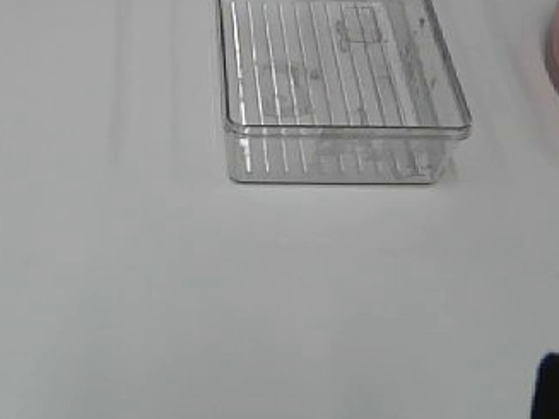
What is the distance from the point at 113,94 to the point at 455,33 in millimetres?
238

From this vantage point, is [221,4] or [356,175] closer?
[356,175]

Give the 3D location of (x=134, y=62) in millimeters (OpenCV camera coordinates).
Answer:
(-93, -94, 533)

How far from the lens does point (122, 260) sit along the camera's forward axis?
0.432 meters

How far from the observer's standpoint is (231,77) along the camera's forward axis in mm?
532

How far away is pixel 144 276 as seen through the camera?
427 millimetres

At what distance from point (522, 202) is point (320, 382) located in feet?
0.560

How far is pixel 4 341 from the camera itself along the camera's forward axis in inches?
15.44

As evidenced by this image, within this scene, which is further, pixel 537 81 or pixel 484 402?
pixel 537 81

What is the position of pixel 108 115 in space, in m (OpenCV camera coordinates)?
(-0.103, -0.057, 0.500)

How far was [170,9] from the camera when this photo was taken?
0.572m

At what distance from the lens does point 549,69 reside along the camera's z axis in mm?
573

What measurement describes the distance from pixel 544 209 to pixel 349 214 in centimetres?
11.0

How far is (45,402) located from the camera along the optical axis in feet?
1.231

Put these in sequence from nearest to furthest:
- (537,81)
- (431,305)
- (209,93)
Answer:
(431,305) → (209,93) → (537,81)

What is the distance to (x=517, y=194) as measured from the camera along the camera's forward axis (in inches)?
19.52

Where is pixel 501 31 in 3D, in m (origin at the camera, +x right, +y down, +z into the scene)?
(0.150, -0.121, 0.594)

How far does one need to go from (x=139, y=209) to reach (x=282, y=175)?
3.31 inches

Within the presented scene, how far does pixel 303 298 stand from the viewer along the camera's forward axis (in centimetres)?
43.0

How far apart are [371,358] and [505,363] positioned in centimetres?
6.3

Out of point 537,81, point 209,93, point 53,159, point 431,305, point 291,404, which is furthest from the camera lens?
point 537,81

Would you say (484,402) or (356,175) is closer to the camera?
(484,402)

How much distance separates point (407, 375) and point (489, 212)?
12.0 cm
